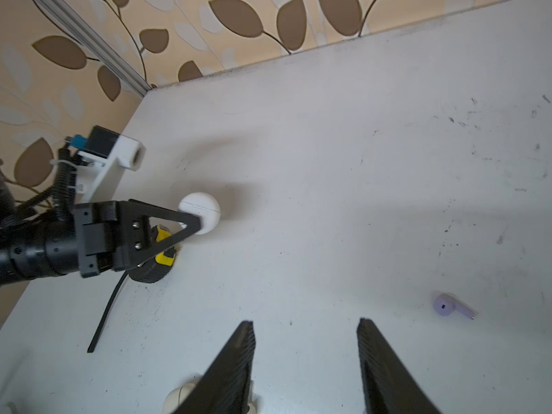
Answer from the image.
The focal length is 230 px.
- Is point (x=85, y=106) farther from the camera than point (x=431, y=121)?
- yep
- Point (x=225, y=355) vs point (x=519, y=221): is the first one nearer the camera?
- yep
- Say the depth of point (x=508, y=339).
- approximately 177 mm
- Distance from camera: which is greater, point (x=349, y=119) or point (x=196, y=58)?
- point (x=196, y=58)
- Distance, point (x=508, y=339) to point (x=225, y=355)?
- approximately 245 mm
